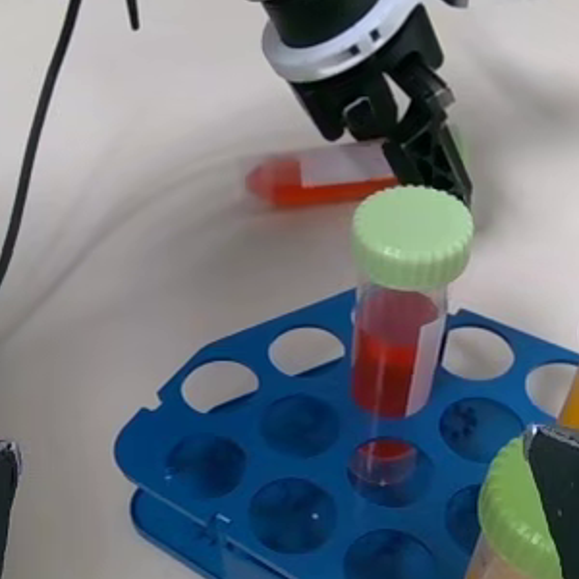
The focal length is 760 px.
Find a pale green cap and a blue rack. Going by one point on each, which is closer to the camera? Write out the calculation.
Pale green cap: pixel (412, 230), depth ≈ 21.5 cm
Blue rack: pixel (248, 493), depth ≈ 24.8 cm
Comparison: 21.5 < 24.8
Closer: pale green cap
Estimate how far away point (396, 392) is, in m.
0.25
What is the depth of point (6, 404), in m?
0.34
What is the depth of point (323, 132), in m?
0.35
